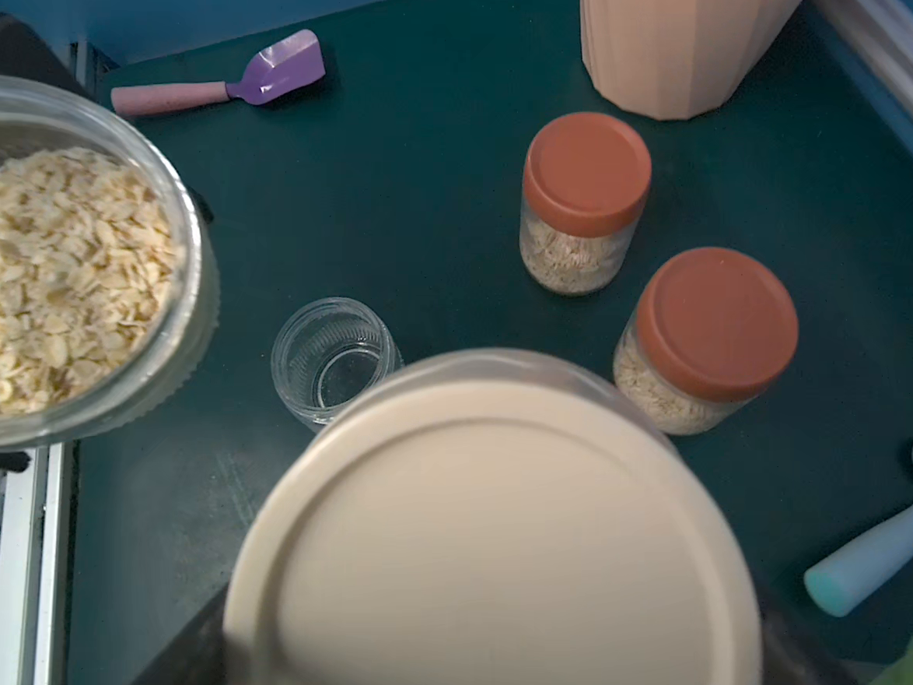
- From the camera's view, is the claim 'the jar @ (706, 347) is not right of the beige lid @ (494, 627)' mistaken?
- Yes
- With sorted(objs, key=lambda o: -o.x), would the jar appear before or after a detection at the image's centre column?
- Before
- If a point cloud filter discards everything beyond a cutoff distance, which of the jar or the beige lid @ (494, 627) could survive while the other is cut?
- The beige lid
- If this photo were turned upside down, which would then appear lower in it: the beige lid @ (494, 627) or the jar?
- The jar
